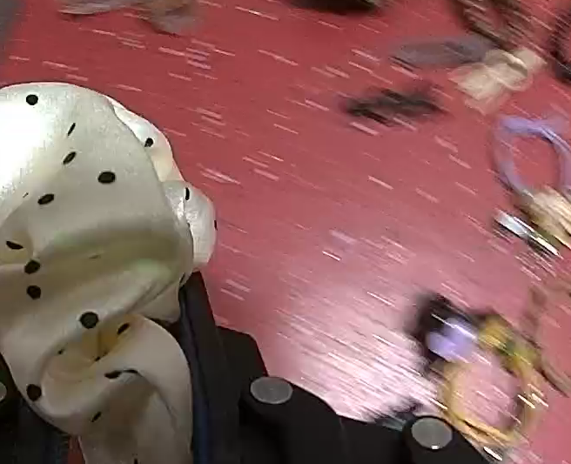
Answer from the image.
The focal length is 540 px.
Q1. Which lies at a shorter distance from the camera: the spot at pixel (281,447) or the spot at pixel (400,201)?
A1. It looks like the spot at pixel (281,447) is nearer.

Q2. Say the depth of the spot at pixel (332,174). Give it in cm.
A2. Roughly 26.4 cm from the viewpoint.

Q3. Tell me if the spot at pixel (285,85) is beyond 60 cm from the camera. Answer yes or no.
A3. No.

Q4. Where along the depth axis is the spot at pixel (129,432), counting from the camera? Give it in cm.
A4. 8.8 cm from the camera.

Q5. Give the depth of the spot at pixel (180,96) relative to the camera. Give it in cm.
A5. Estimated at 27.3 cm.

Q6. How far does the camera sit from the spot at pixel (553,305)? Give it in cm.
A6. I'd say 25.0 cm.

